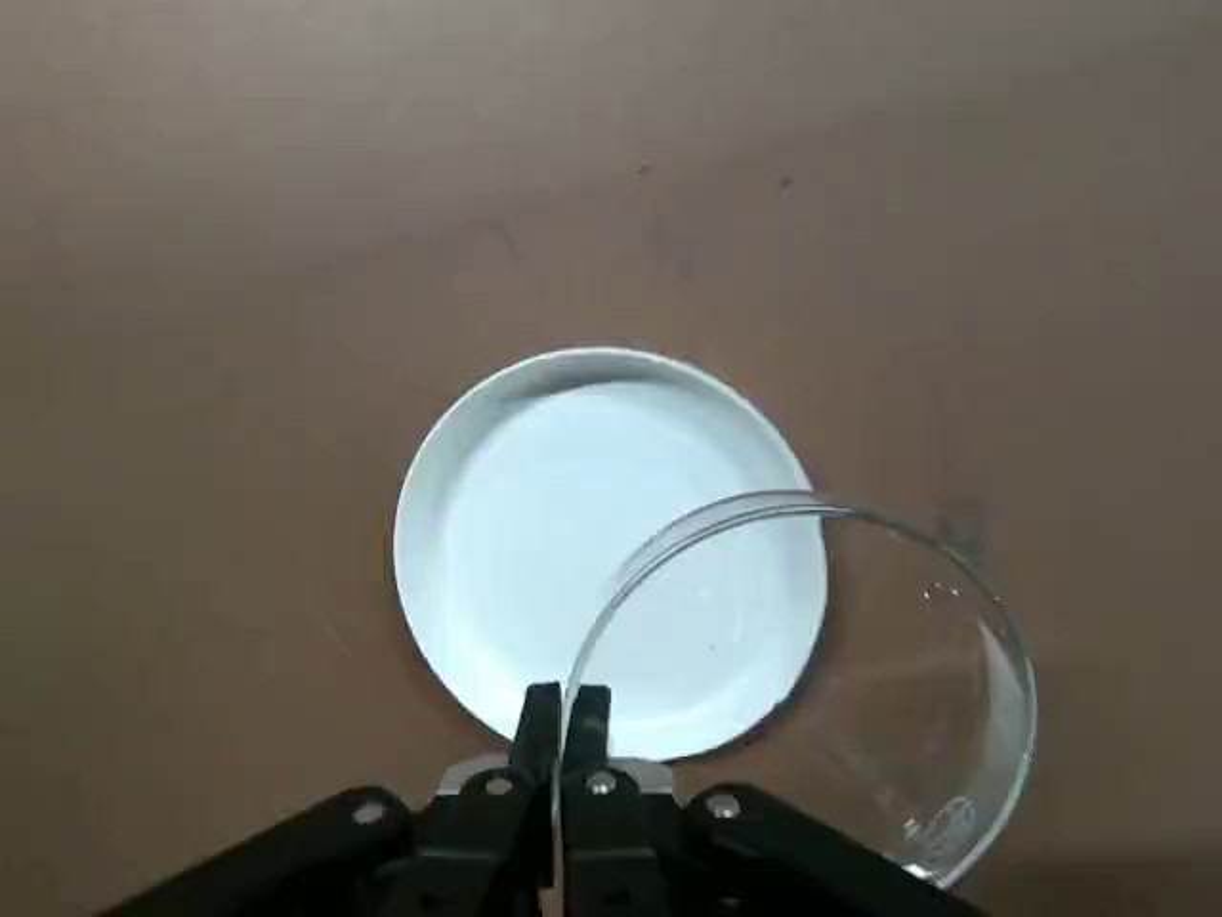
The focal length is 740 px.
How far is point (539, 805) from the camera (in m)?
0.113
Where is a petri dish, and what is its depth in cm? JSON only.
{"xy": [902, 740], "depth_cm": 32.5}
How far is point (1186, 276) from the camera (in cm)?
27.3
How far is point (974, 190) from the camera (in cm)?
27.9
